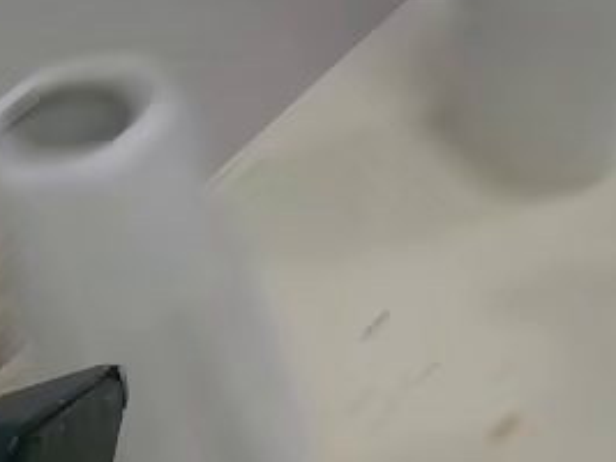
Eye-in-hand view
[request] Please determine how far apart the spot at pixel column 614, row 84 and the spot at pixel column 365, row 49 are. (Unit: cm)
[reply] 15.6 centimeters
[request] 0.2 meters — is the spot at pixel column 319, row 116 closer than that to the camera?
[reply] no
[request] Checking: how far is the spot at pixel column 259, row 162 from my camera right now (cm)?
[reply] 41.5 centimeters
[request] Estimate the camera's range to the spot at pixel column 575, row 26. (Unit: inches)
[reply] 13.3 inches
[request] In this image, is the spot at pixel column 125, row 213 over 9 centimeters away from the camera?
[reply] yes
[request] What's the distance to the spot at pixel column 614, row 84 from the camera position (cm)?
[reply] 35.4 centimeters
